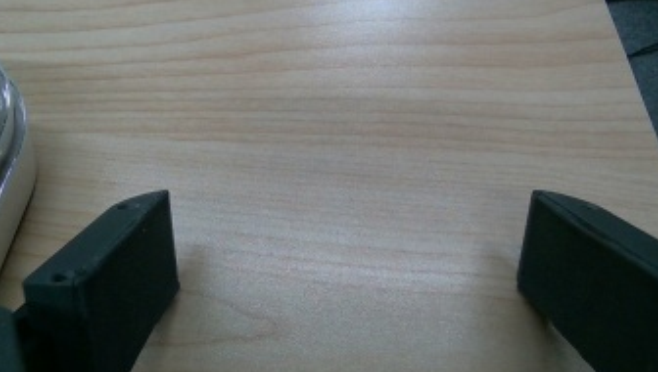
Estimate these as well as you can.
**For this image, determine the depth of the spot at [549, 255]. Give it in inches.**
3.2 inches

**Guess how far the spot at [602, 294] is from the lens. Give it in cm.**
6.9 centimeters

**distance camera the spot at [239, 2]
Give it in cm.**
14.6 centimeters

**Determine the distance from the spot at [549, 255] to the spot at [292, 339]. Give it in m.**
0.055 meters

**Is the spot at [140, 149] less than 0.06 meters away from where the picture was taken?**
no

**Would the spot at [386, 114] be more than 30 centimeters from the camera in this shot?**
no

